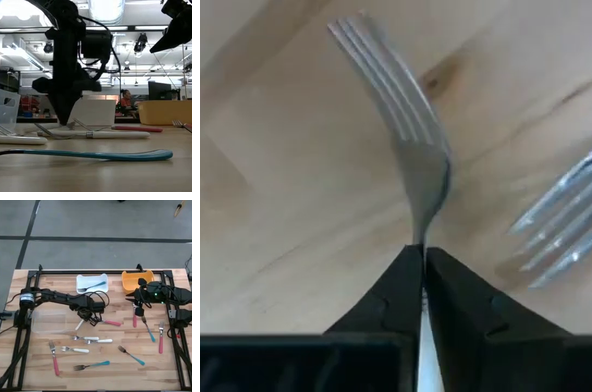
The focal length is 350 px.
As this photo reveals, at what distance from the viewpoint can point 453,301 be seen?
2.89 inches

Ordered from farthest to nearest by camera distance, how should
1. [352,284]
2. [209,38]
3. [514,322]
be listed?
[352,284] > [209,38] > [514,322]

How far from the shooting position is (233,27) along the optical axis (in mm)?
103

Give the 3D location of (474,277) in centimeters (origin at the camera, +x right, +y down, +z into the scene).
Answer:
(1.8, 1.9, 8.2)

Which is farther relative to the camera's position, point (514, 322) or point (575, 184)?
point (575, 184)

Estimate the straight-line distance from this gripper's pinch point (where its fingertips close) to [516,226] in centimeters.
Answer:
3.3

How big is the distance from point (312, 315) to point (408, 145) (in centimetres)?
7.1

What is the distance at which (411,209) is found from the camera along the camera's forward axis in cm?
11.6

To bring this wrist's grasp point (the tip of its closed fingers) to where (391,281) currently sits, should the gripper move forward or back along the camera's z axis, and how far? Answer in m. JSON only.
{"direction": "back", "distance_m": 0.031}

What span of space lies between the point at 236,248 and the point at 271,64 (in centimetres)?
6.3

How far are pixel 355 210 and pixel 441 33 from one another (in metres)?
0.060

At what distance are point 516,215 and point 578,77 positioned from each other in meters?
0.044

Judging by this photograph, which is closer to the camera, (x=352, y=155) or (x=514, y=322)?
(x=514, y=322)

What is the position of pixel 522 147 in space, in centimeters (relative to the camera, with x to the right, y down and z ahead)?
(3.9, -1.5, 10.9)

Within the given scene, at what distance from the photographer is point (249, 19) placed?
0.102m

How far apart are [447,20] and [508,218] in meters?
0.063

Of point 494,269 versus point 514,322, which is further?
point 494,269

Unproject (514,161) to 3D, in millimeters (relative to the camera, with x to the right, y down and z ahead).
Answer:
(37, -11, 110)

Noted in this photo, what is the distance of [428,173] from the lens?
112 millimetres

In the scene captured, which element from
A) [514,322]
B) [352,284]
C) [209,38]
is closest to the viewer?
[514,322]

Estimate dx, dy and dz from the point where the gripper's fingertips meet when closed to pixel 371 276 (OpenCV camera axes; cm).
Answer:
(-1.7, 0.8, 1.3)

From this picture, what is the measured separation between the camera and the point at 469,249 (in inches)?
4.66

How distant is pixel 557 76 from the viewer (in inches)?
4.05

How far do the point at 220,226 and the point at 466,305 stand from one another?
9.1cm

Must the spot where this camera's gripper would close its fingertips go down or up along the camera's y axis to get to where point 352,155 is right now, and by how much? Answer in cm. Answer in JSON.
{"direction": "up", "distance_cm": 3.3}

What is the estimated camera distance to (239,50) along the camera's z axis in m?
0.105

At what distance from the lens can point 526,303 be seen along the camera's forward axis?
12.3cm
